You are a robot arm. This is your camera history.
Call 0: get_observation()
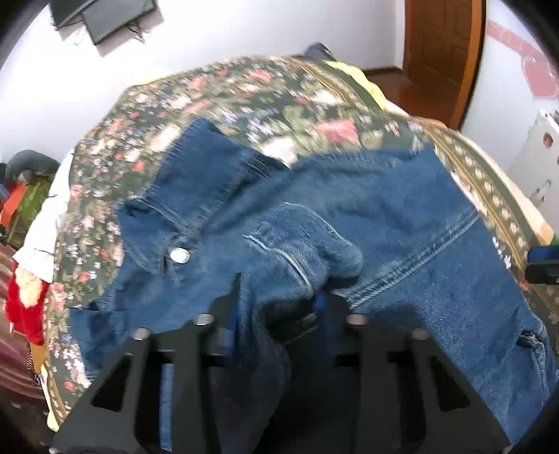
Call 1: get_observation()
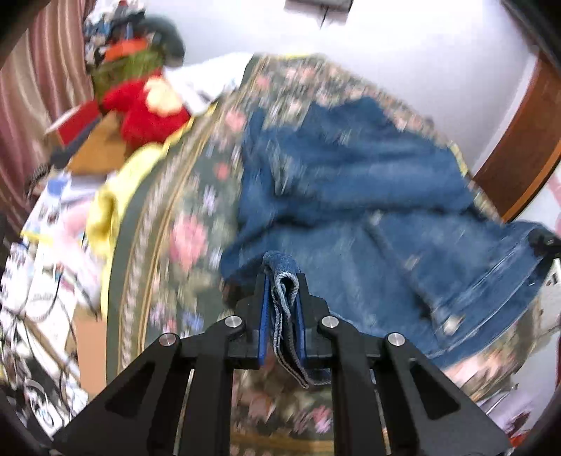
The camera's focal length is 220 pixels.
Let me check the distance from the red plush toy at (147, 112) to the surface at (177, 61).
Straight line: 1367 millimetres.
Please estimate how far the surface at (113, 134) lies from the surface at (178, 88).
The distance is about 231 millimetres.
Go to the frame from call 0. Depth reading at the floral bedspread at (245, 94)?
About 293 millimetres from the camera.
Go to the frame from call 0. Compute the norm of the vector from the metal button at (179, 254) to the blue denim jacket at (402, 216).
roughly 213 millimetres
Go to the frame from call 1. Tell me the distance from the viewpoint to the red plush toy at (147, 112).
Around 365 millimetres.
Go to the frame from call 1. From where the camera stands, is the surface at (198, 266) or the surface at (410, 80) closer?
The surface at (198, 266) is in front.
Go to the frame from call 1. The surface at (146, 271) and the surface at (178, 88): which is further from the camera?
Looks like the surface at (178, 88).
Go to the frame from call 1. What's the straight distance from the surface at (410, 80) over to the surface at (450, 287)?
Roughly 1726 millimetres in a straight line.
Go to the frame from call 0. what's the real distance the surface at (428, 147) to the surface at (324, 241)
Around 160 millimetres.
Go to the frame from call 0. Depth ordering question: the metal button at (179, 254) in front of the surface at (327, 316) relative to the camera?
no
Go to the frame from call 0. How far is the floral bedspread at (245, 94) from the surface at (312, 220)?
About 273 millimetres, straight-line.
